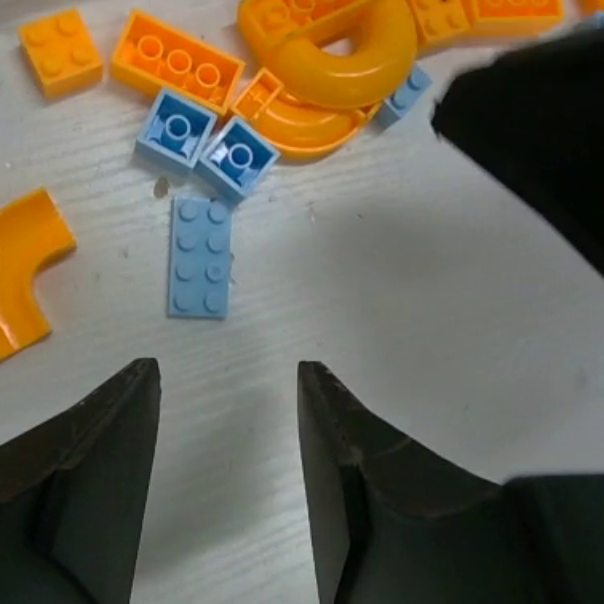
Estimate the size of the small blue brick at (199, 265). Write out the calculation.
True size ≈ 3.2 cm
Edges: (198, 316), (202, 198)
Apparent size = √((202 - 198)² + (316 - 198)²) = 118 px
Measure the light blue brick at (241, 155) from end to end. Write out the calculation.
True size ≈ 1.8 cm
Edges: (213, 188), (259, 134)
Apparent size = √((259 - 213)² + (188 - 134)²) = 71 px
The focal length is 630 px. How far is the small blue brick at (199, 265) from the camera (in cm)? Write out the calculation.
Depth = focal length × true size / apparent size = 630 × 3.2 / 118 = 17.1 cm
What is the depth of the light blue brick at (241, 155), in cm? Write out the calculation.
Depth = focal length × true size / apparent size = 630 × 1.8 / 71 = 16.0 cm
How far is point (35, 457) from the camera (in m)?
0.088
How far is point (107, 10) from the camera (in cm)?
16.7
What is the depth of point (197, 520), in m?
0.167
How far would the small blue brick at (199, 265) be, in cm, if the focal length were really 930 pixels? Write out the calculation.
Depth = focal length × true size / apparent size = 930 × 3.2 / 118 = 25.2 cm
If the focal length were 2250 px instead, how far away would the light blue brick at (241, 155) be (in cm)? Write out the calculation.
Depth = focal length × true size / apparent size = 2250 × 1.8 / 71 = 57.0 cm
